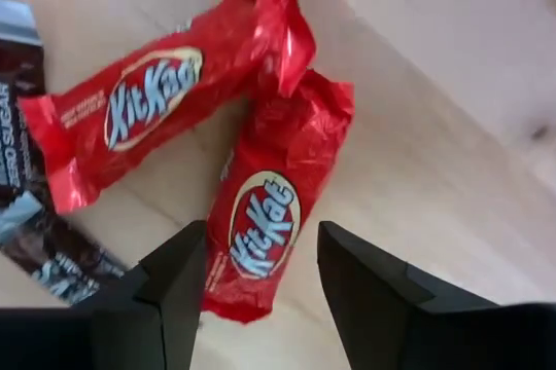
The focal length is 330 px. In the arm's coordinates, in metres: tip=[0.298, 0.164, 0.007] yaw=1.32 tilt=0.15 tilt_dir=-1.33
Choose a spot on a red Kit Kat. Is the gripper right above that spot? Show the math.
Red Kit Kat: pixel (265, 221)
Where the gripper would land: (270, 240)
Gap right in the picture ~ -0.001 m
Gap up in the picture ~ 0.012 m
Picture right, in the arm's axes = (cos(yaw), sin(yaw)) = (cos(1.32), sin(1.32)) = (0.248, 0.969)
Picture up, in the arm's axes = (-sin(yaw), cos(yaw)) = (-0.969, 0.248)
Move = gap right * picture right + gap up * picture up = -0.001 * (0.248, 0.969) + 0.012 * (-0.969, 0.248) = (-0.012, 0.002) m
Goal = tip + move = (0.298, 0.164) + (-0.012, 0.002) = (0.286, 0.166) m
Distance to move = sqrt((-0.012)**2 + 0.002**2) = 0.012 m
Lined up (within 0.02 m)? 0.012 < 0.02, so yes
